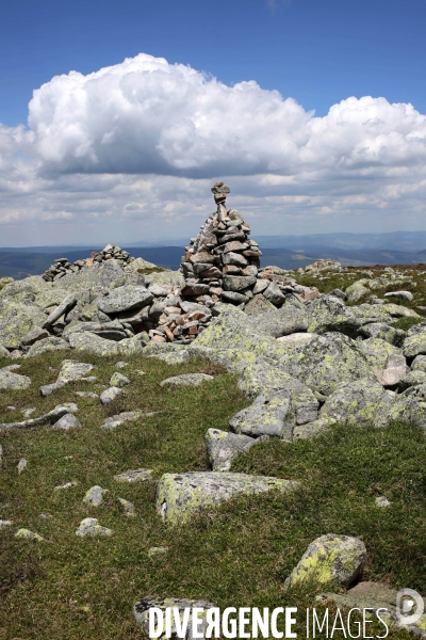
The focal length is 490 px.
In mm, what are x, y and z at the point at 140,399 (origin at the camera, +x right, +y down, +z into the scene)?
(-2597, 2825, 17516)

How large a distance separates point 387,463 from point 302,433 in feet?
10.7

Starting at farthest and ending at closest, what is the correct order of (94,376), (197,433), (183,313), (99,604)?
(183,313) → (94,376) → (197,433) → (99,604)

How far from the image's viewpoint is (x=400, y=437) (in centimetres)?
1248

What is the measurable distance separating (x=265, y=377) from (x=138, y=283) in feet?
79.6

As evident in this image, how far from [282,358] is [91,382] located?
7.73 m

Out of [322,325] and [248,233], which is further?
[248,233]

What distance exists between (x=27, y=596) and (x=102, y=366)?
14117 mm

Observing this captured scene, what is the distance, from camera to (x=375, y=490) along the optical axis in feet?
34.8

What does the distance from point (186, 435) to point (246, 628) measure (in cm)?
722

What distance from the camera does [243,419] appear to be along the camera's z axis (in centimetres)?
1412

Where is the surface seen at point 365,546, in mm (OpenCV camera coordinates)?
(2776, 4111, 8938)

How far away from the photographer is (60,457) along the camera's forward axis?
13.6 m

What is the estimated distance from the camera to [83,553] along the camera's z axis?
9352 mm

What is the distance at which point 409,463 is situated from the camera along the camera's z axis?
1102 centimetres

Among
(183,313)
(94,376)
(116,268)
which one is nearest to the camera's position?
(94,376)

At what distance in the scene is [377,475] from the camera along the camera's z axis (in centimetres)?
1091

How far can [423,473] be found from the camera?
10.6 m

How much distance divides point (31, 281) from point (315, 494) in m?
40.2

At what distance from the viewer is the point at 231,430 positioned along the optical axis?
14312 mm

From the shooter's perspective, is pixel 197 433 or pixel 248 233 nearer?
pixel 197 433

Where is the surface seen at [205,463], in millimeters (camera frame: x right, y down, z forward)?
(-210, 3767, 12938)

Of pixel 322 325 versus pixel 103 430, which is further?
pixel 322 325
